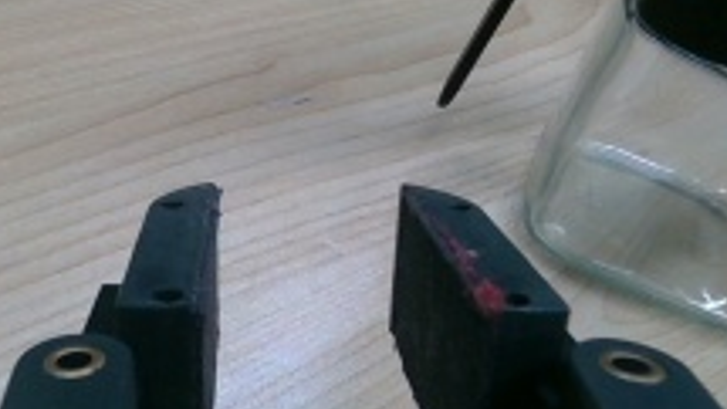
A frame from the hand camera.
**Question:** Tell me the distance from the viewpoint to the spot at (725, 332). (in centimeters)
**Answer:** 21 centimeters.

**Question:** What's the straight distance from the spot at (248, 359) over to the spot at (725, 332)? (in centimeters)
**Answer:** 13 centimeters.

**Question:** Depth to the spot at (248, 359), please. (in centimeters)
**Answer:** 16 centimeters.

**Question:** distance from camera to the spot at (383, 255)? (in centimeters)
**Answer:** 20 centimeters.

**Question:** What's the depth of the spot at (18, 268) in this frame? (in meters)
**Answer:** 0.16 meters.

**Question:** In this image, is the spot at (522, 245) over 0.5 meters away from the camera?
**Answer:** No.

